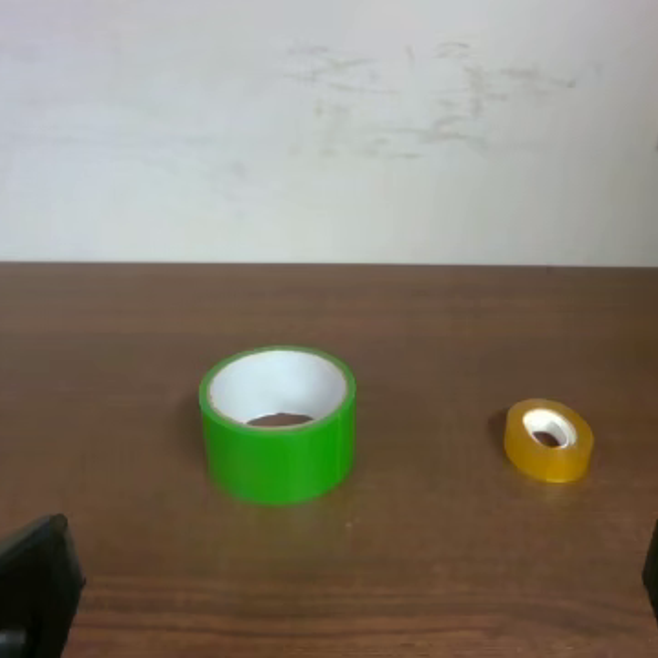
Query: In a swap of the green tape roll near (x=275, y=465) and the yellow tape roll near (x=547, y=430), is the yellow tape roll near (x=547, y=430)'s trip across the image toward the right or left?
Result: Left.
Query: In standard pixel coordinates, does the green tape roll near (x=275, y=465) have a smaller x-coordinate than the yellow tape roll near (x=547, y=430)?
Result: Yes.
